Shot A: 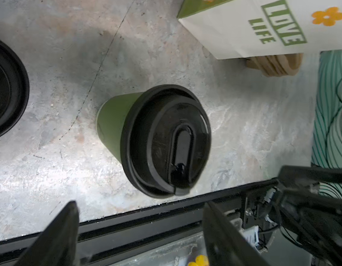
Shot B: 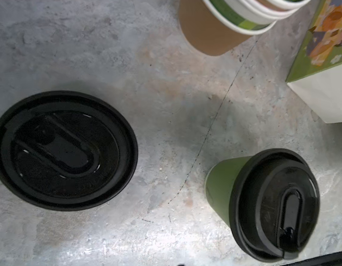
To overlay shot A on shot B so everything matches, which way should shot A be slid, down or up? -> down
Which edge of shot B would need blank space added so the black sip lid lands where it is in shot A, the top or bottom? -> bottom
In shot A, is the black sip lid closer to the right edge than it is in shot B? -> no
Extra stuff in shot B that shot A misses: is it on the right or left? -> left
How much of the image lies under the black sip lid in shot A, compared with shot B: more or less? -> more
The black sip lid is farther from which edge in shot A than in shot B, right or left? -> right
